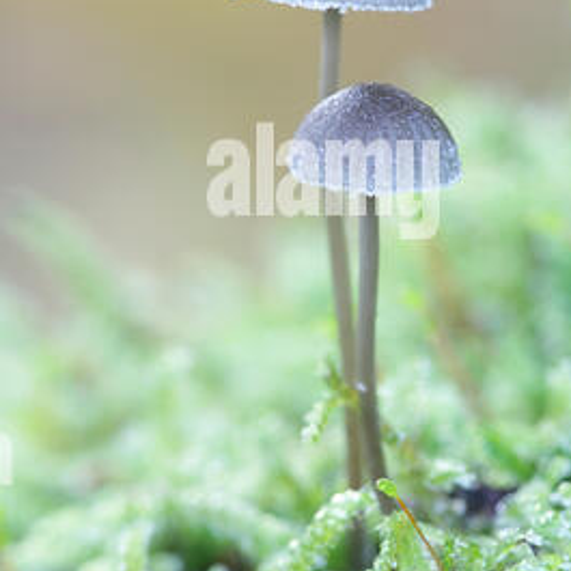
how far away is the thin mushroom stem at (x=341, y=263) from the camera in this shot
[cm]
9.6

